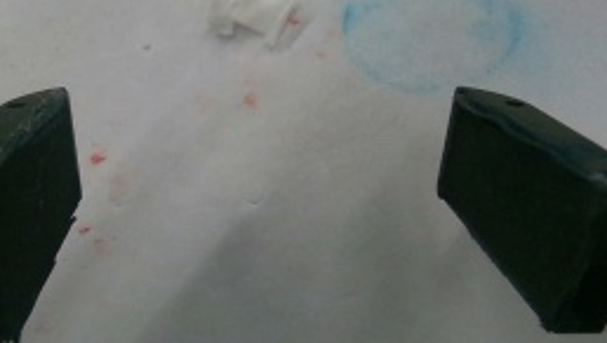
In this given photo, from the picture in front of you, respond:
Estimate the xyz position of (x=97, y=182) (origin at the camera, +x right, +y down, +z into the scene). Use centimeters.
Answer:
(-5.6, 0.3, 13.3)

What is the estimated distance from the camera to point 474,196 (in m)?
0.097

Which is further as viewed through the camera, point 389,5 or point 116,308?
point 389,5

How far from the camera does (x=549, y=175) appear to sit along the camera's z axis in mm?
81

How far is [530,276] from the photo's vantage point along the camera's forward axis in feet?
0.285

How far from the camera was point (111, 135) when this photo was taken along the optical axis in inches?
5.48

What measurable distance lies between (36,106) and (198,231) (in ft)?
0.163

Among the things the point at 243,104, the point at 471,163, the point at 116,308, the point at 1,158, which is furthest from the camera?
the point at 243,104

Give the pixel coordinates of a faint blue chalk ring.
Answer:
(431,19)

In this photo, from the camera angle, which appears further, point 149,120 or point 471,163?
point 149,120

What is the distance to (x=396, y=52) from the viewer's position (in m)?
0.140

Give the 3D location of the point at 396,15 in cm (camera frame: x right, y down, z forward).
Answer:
(2.5, -4.4, 14.5)

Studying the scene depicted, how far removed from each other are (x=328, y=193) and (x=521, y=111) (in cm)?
4.7

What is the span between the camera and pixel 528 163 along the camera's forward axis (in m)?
0.084

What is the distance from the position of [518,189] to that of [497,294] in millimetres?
33

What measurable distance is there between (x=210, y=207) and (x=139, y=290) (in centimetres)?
2.6

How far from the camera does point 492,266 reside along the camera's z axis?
11.3 centimetres

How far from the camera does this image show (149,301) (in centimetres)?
11.7
